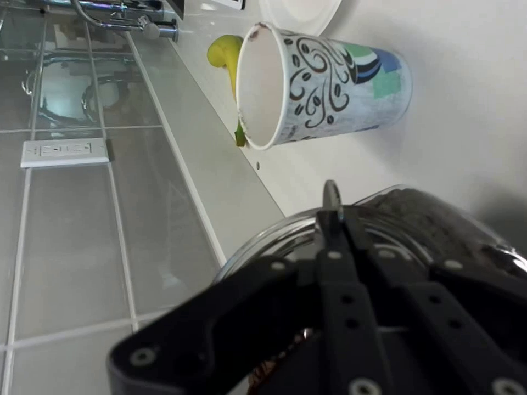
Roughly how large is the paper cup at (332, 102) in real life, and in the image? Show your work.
Physical span ≈ 13.1 cm
Edges: (237, 80), (400, 118)
Span in the image = √((400 − 237)² + (118 − 80)²) = 167 px
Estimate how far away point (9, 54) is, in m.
0.868
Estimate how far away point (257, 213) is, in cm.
52.5
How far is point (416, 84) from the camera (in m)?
0.300
